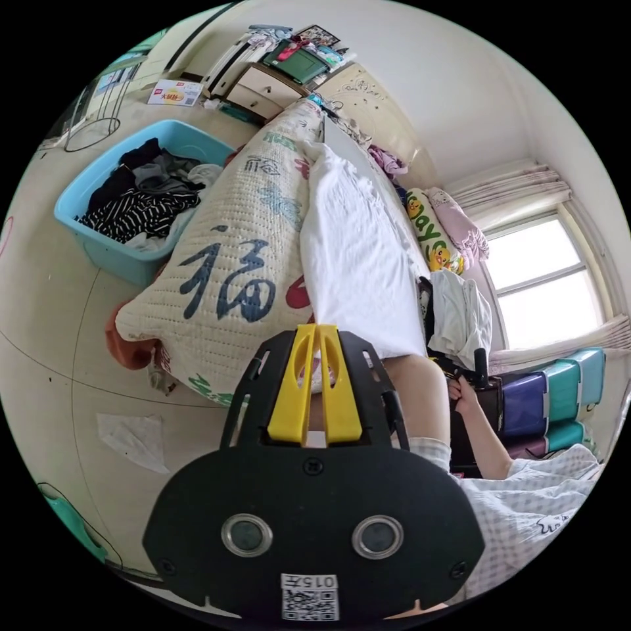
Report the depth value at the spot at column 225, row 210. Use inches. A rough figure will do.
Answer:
8in
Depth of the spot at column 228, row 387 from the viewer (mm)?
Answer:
210mm
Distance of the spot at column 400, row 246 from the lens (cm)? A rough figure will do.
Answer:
66cm
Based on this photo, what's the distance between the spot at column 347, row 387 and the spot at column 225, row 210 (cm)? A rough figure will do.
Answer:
26cm
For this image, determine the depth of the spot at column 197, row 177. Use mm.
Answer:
488mm
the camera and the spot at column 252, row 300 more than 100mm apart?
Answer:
yes
